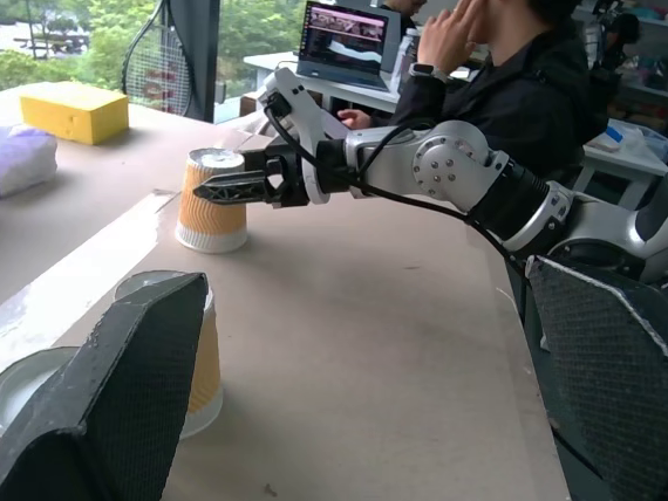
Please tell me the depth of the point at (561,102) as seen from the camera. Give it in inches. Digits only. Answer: 33.0
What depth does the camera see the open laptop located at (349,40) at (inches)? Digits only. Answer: 55.2
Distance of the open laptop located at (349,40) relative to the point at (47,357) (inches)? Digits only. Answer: 54.6
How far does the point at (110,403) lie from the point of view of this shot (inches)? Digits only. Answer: 2.3
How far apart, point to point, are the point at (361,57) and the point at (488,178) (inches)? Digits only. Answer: 47.0
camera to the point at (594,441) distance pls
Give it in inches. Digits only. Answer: 3.0
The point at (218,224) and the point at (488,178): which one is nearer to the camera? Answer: point at (488,178)
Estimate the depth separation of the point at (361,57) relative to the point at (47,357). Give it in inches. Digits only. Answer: 48.0
